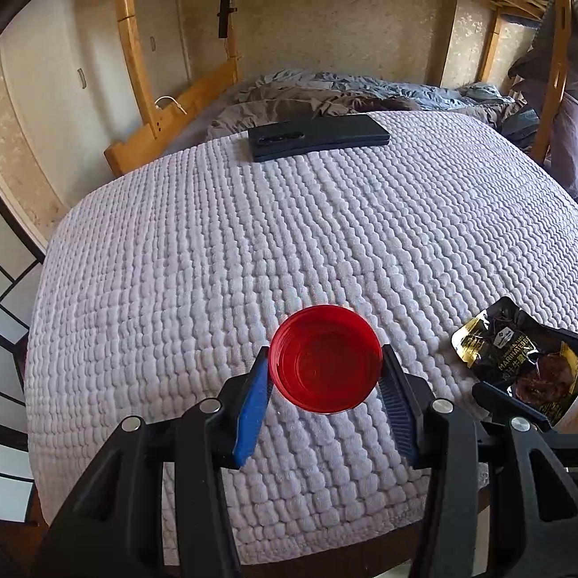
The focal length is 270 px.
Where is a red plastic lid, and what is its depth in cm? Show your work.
Pixel: (325, 360)
Opposite edges: (268, 359), (381, 359)
Apparent span = 381 − 268 = 113 px
True span ≈ 4.7 cm
Distance = focal length × true span / apparent span = 270 × 4.7 / 113 = 11.2 cm
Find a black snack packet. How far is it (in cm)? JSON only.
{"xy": [510, 352], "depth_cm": 13.8}
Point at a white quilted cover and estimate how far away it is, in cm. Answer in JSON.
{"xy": [176, 270], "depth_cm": 18.5}
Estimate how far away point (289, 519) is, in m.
0.103
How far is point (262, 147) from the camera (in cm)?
24.7
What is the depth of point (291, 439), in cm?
12.8
